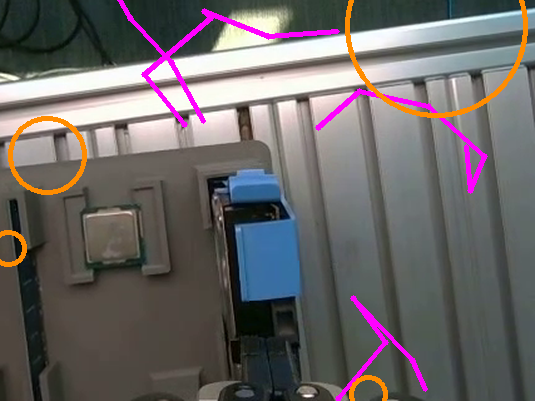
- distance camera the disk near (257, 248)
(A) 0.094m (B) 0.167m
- B
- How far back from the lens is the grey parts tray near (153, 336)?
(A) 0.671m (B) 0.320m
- B
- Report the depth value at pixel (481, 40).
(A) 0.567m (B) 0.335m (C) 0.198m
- B
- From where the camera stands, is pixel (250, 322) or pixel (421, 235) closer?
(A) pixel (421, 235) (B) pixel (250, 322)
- B
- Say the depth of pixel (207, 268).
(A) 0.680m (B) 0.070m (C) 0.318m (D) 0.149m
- C
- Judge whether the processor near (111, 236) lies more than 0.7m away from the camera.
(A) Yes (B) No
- B
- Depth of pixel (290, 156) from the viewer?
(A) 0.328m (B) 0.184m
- A
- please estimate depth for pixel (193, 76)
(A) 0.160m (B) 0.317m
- B
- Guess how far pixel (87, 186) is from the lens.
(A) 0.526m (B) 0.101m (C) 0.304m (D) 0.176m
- C
